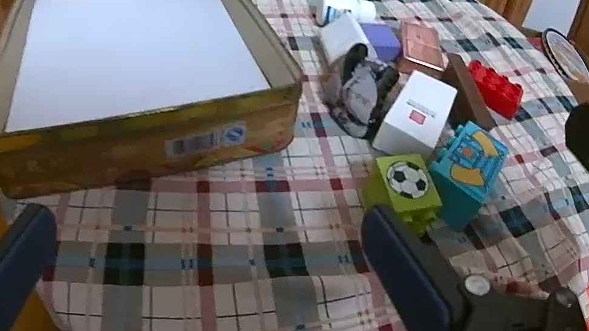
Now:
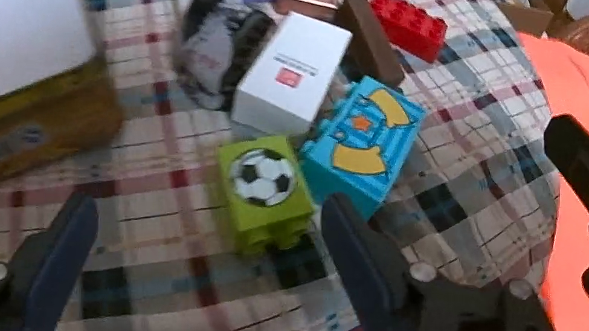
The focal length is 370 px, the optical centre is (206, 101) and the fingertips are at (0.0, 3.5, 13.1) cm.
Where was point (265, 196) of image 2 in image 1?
[411, 192]
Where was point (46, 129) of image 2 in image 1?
[246, 131]
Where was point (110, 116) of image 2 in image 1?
[290, 131]
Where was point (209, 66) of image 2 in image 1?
[363, 102]
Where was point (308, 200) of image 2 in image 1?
[437, 197]
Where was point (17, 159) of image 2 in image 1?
[212, 153]
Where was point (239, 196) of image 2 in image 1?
[394, 190]
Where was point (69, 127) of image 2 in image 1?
[264, 133]
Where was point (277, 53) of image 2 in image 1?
[408, 99]
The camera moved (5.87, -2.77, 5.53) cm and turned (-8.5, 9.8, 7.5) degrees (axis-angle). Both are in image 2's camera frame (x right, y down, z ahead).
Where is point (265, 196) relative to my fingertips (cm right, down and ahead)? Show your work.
Same point in image 1: (411, 192)
Lens distortion: too large to triangulate
Depth ≈ 13.7 cm
Right of the camera = (x - centre x) × depth / focal length = (265 - 206) × 13.7 / 370 = 2.2 cm
Down from the camera = (y - centre y) × depth / focal length = (196 - 101) × 13.7 / 370 = 3.5 cm
From the fingertips = (right, down, depth) - fingertips = (2.2, 3.5, 13.7) - (0.0, 3.5, 13.1) = (2.2, 0.0, 0.6) cm
Between the fingers? maybe
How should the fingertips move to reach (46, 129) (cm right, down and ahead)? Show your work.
Same point in image 1: (246, 131)
Lens distortion: too large to triangulate
Depth ≈ 15.3 cm
Right of the camera ≈ -7.1 cm
Down from the camera ≈ 1.2 cm
From the fingertips = (right, down, depth) - fingertips = (-7.1, 1.2, 15.3) - (0.0, 3.5, 13.1) = (-7.1, -2.3, 2.2) cm
Between the fingers? no
